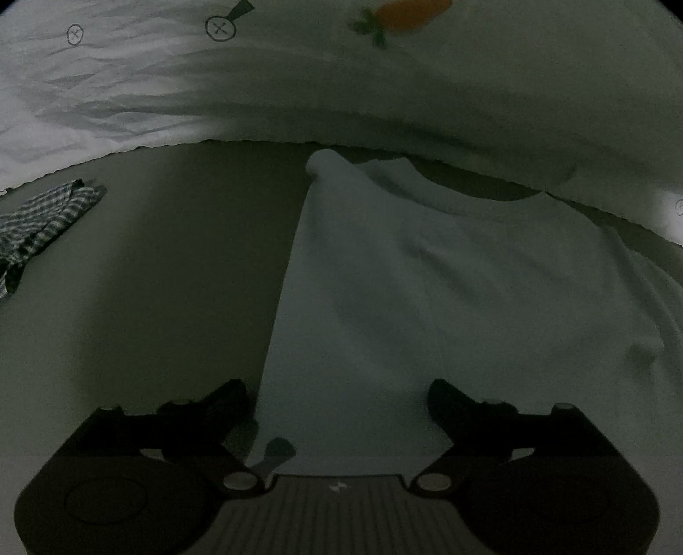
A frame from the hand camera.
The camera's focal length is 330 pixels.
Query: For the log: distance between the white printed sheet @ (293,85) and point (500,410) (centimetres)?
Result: I'd say 27.8 centimetres.
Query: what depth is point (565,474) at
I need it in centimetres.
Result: Maybe 4.9 centimetres.
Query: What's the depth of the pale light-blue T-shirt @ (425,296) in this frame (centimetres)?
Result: Maybe 18.7 centimetres.
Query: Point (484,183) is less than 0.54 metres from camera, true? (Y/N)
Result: Y
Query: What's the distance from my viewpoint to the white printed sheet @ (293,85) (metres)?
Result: The camera is 0.246 metres from the white printed sheet @ (293,85).
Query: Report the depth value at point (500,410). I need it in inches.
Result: The camera is 3.6 inches from point (500,410).
